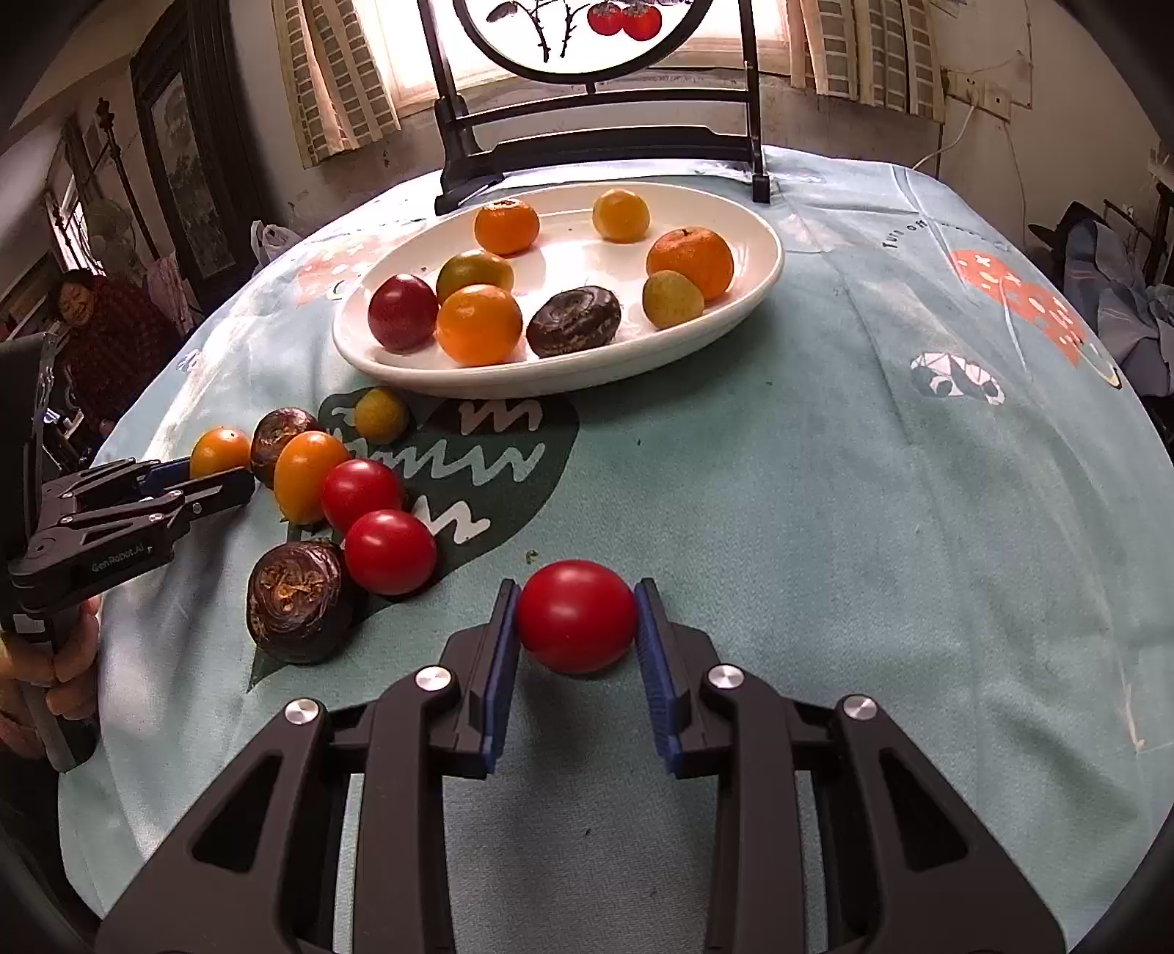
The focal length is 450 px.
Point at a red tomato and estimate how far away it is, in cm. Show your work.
Location: (577, 610)
Edges: (575, 560), (575, 674)
Span in the image = 674 - 560 = 114 px
True span ~ 2.9 cm
Distance = focal length * true span / span in the image = 450 * 2.9 / 114 = 11.4 cm
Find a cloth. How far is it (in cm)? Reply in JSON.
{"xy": [907, 488], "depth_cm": 13.3}
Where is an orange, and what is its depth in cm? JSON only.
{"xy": [698, 253], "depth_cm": 19.2}
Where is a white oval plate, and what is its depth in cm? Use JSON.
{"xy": [569, 256], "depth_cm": 27.9}
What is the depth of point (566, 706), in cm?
11.3
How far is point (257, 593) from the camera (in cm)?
12.2
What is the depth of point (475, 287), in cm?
18.2
